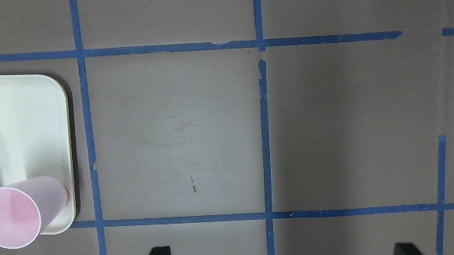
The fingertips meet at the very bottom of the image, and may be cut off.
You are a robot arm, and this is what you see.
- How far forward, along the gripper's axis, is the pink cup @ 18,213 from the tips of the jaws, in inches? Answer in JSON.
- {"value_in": 11.5}
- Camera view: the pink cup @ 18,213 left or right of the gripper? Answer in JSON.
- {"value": "left"}
